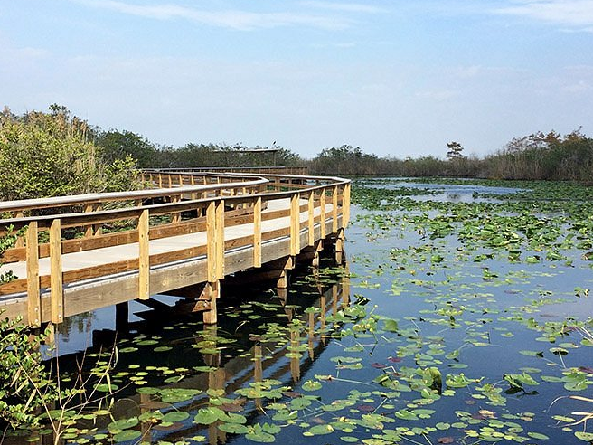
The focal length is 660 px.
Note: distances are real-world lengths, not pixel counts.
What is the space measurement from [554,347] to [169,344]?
4712 millimetres

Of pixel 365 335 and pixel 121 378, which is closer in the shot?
pixel 121 378

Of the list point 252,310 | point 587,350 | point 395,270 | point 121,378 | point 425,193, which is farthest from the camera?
point 425,193

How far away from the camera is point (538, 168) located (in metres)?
51.1

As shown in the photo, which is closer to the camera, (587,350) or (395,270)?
(587,350)

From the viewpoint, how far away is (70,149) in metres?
13.6

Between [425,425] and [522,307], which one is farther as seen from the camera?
[522,307]

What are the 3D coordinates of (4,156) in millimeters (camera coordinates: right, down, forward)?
(-5760, -1308, 12634)

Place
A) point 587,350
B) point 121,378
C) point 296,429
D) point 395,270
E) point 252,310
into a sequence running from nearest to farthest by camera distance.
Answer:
1. point 296,429
2. point 121,378
3. point 587,350
4. point 252,310
5. point 395,270

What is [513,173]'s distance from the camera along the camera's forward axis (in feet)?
176

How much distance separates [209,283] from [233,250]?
3.50 ft

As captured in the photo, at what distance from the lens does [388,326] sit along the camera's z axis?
8911 mm

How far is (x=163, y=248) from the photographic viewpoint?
9.36 m

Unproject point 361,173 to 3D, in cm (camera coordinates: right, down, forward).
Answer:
(605, -464, 6224)

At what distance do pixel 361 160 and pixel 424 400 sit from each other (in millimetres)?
58887

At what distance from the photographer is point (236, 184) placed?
1370cm

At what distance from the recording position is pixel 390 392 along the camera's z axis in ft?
21.4

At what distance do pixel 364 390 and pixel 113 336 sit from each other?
3649 mm

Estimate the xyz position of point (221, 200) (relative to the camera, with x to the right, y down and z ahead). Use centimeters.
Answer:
(-101, -30, 884)

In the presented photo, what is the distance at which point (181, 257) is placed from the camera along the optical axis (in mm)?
8519

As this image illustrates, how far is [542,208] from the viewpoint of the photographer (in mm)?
26766

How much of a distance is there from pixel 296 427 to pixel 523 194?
105 ft

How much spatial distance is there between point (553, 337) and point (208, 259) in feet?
15.0
